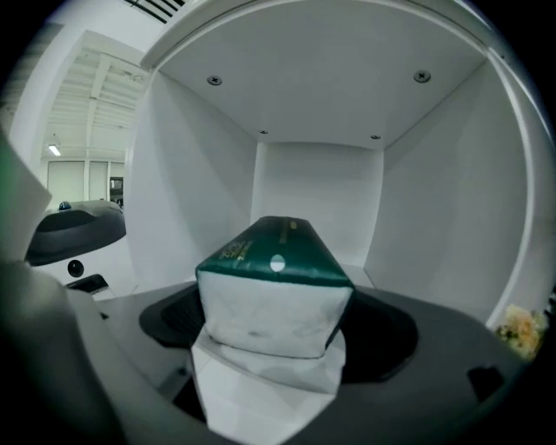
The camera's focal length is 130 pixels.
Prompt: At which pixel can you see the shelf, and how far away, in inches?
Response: [187, 191], 5.3 inches

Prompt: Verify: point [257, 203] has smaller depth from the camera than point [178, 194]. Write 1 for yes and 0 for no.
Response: 0

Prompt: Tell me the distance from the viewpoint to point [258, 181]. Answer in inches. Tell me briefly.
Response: 11.1 inches, roughly.

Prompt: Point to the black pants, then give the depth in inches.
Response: I can't find the black pants in this picture.

